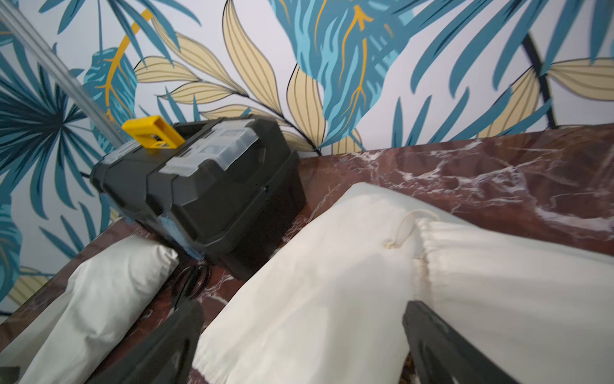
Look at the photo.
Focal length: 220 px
point x=319, y=225 camera range (mm): 292
point x=94, y=115 camera range (mm): 671
distance camera to point x=535, y=234 (mm): 263
point x=552, y=319 observed depth (mm): 137
